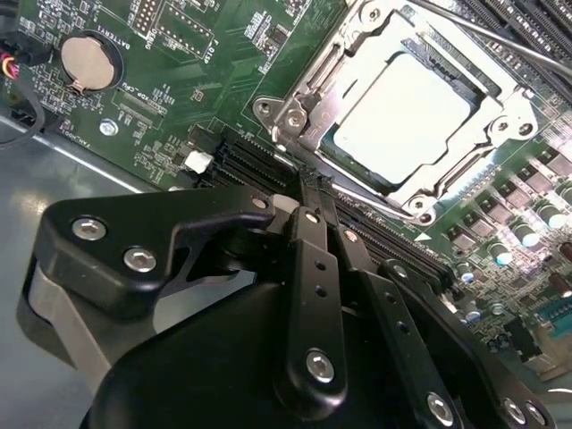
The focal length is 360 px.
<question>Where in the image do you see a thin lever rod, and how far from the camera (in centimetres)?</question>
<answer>(509, 44), 13 cm</answer>
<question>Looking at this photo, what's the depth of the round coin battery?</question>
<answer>13 cm.</answer>
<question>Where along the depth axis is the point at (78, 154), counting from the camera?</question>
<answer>16 cm.</answer>
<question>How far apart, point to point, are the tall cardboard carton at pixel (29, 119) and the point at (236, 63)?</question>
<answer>Tall cardboard carton not visible.</answer>
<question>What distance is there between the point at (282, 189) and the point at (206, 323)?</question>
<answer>10 cm.</answer>
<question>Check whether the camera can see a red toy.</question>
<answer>No.</answer>
